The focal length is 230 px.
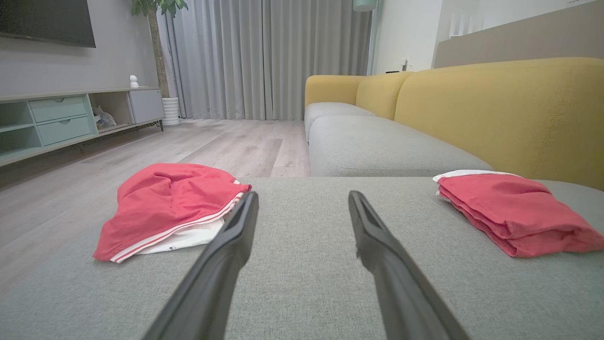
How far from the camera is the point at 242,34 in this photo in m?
3.32

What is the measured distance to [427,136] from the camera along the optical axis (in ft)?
3.44

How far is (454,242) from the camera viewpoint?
0.935 ft

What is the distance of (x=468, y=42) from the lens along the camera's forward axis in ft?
4.41

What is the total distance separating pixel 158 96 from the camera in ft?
8.49

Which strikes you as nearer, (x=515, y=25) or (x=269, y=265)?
(x=269, y=265)

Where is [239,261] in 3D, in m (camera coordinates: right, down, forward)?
(-0.022, 0.028, 0.079)

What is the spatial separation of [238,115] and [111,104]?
5.848 ft

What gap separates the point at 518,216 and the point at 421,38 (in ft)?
7.02

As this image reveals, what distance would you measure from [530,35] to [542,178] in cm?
75.5

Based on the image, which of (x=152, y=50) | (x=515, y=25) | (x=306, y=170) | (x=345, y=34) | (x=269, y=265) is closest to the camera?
(x=269, y=265)

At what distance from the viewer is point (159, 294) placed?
0.22 meters

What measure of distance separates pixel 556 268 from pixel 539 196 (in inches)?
3.99

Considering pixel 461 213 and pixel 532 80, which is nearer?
pixel 461 213

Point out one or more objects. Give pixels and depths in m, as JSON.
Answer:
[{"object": "TV cabinet", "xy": [71, 118], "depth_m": 1.600}]

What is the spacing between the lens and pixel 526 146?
2.200 feet

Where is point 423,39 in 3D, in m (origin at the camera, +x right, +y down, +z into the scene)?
(0.997, -1.155, 1.846)

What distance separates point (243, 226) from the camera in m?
0.08
